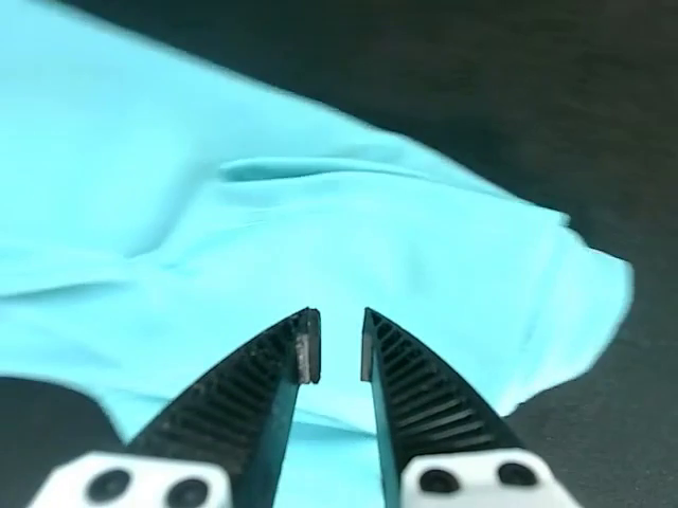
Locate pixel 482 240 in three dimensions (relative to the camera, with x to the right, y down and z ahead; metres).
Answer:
(0.055, -0.002, 0.176)

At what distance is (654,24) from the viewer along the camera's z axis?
14.9cm

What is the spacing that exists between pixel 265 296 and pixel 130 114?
81 mm

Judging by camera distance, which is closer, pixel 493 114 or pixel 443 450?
pixel 443 450

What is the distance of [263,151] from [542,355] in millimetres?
134

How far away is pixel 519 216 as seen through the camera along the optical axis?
17.2 centimetres

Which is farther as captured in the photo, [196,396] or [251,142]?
[251,142]

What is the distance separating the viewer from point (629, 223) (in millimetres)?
174

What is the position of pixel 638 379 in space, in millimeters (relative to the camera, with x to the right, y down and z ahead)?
(125, 54, 199)

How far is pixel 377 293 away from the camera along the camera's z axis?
0.587 feet

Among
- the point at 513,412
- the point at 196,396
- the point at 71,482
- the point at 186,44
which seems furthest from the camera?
the point at 513,412

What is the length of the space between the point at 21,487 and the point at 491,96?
28.0cm

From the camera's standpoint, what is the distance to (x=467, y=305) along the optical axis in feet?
0.61

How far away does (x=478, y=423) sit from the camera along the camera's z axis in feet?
0.29

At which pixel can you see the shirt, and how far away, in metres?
(160, 191), 0.176 metres

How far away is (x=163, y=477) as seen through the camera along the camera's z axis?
0.07 m

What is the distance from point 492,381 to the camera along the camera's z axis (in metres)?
0.19

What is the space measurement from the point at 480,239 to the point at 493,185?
20 millimetres
